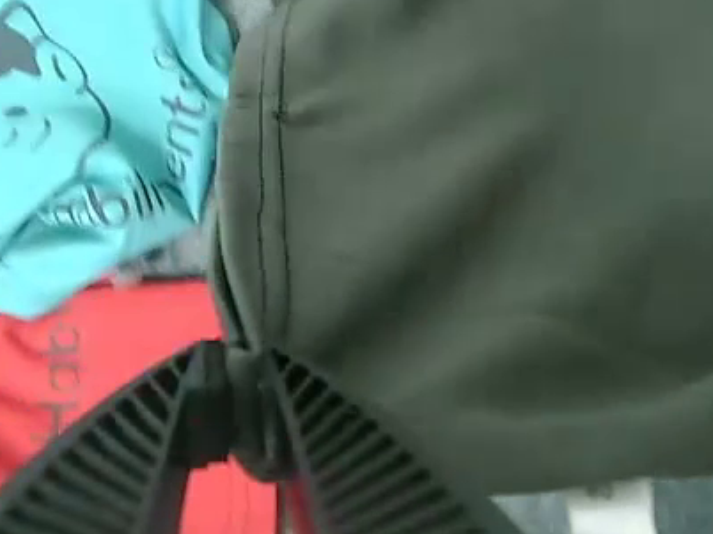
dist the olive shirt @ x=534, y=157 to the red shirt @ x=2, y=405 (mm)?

Estimated: 200 mm.

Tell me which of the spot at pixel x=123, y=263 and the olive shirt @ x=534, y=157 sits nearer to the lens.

The olive shirt @ x=534, y=157 is closer to the camera.

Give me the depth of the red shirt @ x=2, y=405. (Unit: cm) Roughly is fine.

28 cm.

